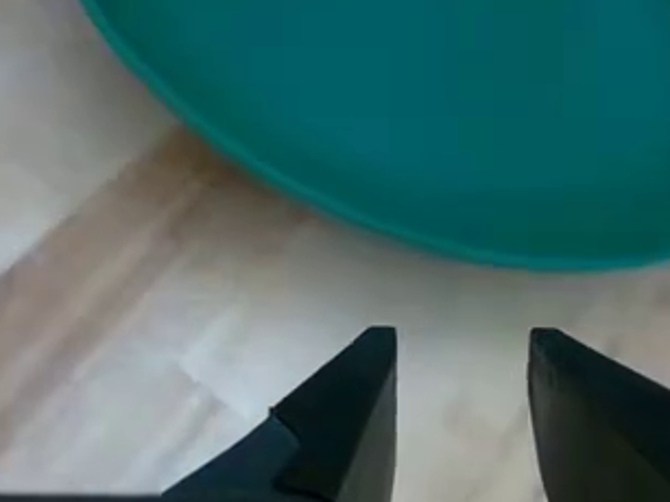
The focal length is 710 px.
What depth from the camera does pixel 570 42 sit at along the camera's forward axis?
9.13 inches

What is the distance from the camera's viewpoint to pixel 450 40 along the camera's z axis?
8.71 inches

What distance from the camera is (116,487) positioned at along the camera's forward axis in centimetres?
15.5

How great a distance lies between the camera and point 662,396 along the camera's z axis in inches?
3.00

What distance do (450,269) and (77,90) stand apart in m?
0.113

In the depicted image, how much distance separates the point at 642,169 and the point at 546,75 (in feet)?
0.142

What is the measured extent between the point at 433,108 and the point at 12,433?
13.7 centimetres

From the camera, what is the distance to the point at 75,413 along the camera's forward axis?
16.1cm

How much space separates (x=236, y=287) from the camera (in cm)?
18.1

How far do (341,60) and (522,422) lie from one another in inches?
4.51

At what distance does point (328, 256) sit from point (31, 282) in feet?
0.235

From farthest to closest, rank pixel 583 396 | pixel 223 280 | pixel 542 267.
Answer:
1. pixel 223 280
2. pixel 542 267
3. pixel 583 396

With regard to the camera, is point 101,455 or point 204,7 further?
point 204,7

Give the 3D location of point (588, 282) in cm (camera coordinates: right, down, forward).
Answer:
(7.4, 0.9, 20.2)

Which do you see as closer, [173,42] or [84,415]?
[84,415]

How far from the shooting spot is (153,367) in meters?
0.168

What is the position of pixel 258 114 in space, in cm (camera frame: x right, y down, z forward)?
(-2.0, -3.7, 19.4)

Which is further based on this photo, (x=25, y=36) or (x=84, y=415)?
(x=25, y=36)

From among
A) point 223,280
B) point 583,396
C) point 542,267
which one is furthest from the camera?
point 223,280

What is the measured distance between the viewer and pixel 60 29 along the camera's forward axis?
0.668ft

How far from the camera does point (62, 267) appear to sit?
0.572ft

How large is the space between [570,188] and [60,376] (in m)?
0.144

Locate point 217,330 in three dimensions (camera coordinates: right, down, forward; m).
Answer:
(-0.028, 0.019, 0.175)
